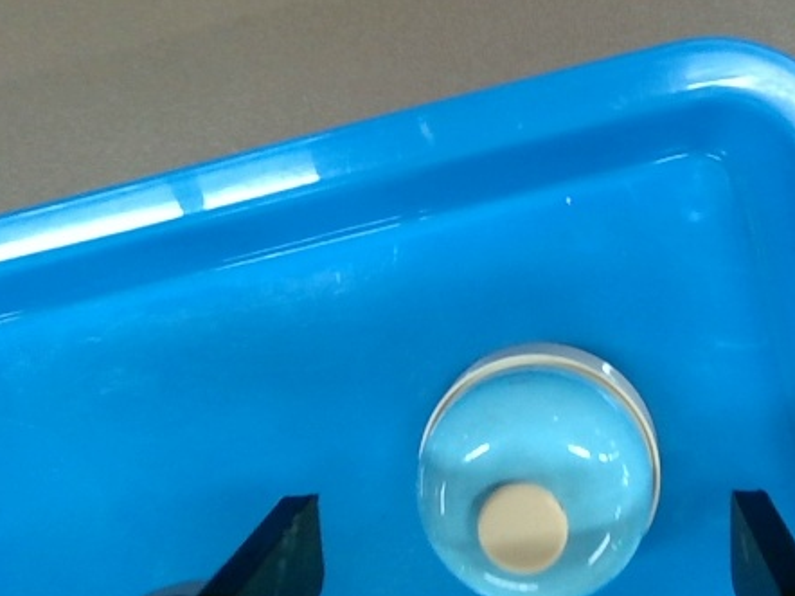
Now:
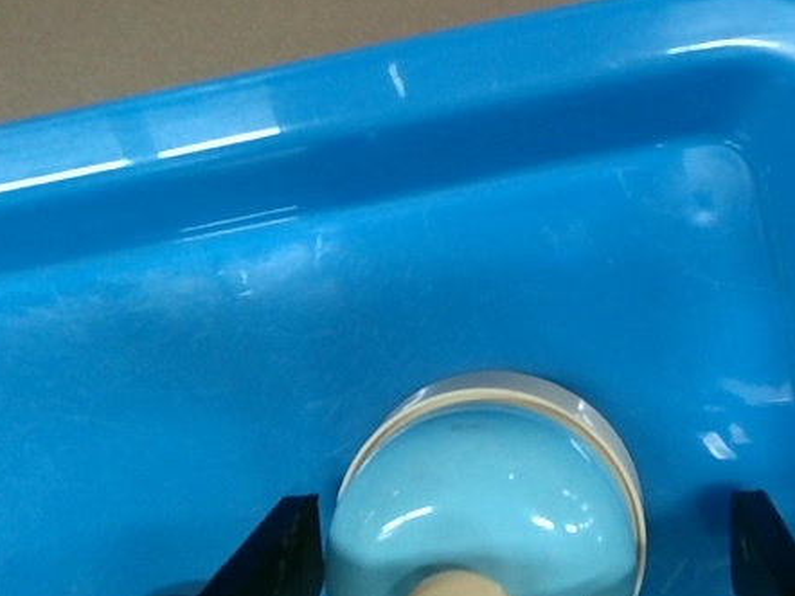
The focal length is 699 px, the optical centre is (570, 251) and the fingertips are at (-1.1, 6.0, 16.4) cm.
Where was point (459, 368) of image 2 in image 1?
[508, 341]
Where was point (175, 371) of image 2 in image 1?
[258, 363]
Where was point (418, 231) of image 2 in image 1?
[458, 240]
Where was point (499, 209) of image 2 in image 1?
[528, 218]
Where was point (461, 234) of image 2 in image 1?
[497, 240]
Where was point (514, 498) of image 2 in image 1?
[559, 433]
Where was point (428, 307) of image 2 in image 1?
[478, 296]
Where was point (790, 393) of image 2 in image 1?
[768, 353]
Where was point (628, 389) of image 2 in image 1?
[641, 352]
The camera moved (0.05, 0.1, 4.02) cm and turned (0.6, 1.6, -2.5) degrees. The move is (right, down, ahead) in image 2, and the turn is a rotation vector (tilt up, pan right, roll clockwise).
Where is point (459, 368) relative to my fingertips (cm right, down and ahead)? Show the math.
Same point in image 1: (508, 341)
Lens distortion: small
Without the rotation = (508, 341) rotated by (-0.6, -1.6, 2.5) degrees = (484, 345)
Disparity in x = 484 - 459 = 25 px
Pixels from centre = 484 - 570 = -86 px
Depth = (focal length * move right - pixels from centre * move ahead) / disparity = (699 * 0.05 - (-86) * 4.02) / 25 = (34.95 - (-345.72)) / 25 = 380.67 / 25 = 15.2 cm
Right of the camera = (x - centre x) * depth / focal length = (459 - 570) * 15.2 / 699 = -2.4 cm
Down from the camera = (y - centre y) * depth / focal length = (368 - 251) * 15.2 / 699 = 2.5 cm
Offset = (right, down, depth) - fingertips = (-2.4, 2.5, 15.2) - (-1.1, 6.0, 16.4) = (-1.3, -3.5, -1.2) cm
Between the fingers? no
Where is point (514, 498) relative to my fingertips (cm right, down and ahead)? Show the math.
Same point in image 1: (559, 433)
Lens distortion: small
Without the rotation = (559, 433) rotated by (-0.6, -1.6, 2.5) degrees = (531, 440)
Disparity in y = 440 - 498 = -58 px
Pixels from centre = 440 - 251 = 189 px
Depth = (focal length * move down - pixels from centre * move ahead) / disparity = (699 * 0.1 - 189 * 4.02) / (-58) = (69.9 - 759.78) / (-58) = -689.88 / (-58) = 11.9 cm
Right of the camera = (x - centre x) * depth / focal length = (514 - 570) * 11.9 / 699 = -1.0 cm
Down from the camera = (y - centre y) * depth / focal length = (498 - 251) * 11.9 / 699 = 4.2 cm
Offset = (right, down, depth) - fingertips = (-1.0, 4.2, 11.9) - (-1.1, 6.0, 16.4) = (0.1, -1.8, -4.5) cm
Between the fingers? no
